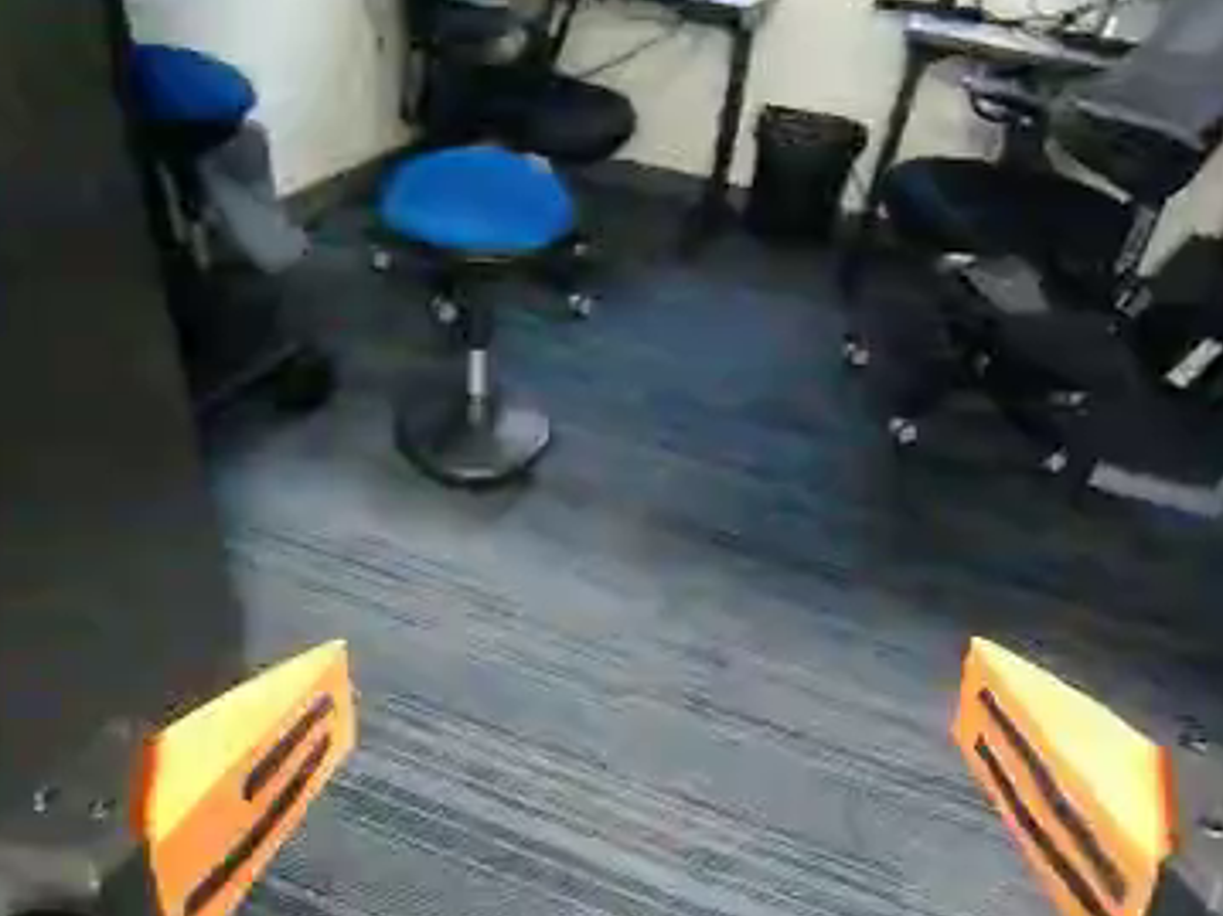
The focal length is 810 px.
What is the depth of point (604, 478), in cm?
169.3
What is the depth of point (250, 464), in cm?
157.9
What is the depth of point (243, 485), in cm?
153.0
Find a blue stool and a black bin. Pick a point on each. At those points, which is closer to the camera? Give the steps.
Blue stool: at (482, 209), depth: about 131.3 cm
Black bin: at (805, 148), depth: about 272.0 cm
Compare the depths: 131.3 < 272.0
Closer: blue stool
